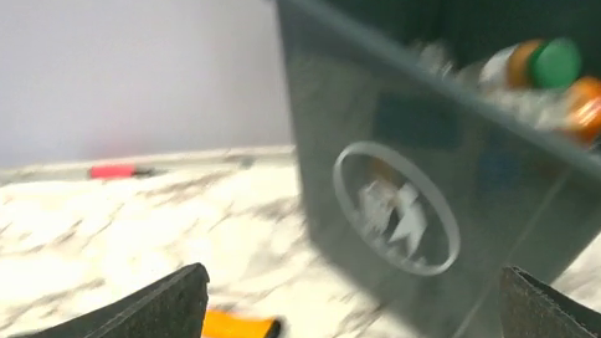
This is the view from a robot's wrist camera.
### What advance is still needed to bring the fingertips level with the orange lighter at [240, 329]? Round it. Reply in plain English.
Around 16 cm forward.

### Tell me the sideways distance I'd have to cover to line up with the orange lighter at [240, 329]. Round it. Reply in plain English.
Roughly 13 cm left.

